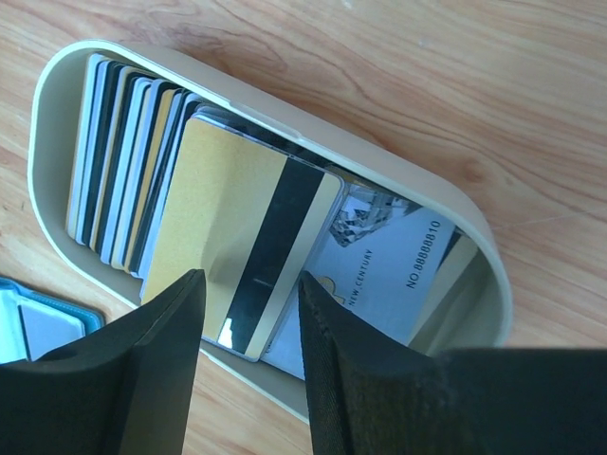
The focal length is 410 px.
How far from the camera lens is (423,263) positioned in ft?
0.425

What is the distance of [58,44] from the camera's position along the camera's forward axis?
0.624 ft

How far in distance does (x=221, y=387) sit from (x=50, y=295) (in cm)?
13.4

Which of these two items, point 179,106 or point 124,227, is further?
point 124,227

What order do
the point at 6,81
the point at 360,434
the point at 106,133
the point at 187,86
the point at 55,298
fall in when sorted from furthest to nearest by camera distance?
1. the point at 55,298
2. the point at 6,81
3. the point at 106,133
4. the point at 187,86
5. the point at 360,434

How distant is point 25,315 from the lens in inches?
10.18

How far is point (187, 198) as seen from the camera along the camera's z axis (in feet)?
0.464

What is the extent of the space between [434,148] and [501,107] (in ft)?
0.080

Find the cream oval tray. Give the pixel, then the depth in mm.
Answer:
(397, 171), 130 mm

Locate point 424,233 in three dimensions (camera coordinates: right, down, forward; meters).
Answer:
(0.036, 0.002, 0.127)

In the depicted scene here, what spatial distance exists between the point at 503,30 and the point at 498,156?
41 mm

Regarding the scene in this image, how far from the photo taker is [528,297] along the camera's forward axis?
0.531 feet

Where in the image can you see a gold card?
[231, 203]

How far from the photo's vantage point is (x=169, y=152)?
0.145 m

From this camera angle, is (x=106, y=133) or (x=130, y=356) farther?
(x=106, y=133)

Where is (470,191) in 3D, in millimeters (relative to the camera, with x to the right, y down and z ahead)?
(61, -13, 156)

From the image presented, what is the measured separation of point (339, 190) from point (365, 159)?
0.012m

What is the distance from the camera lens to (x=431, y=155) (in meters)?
0.156

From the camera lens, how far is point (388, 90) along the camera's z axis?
15.2 cm
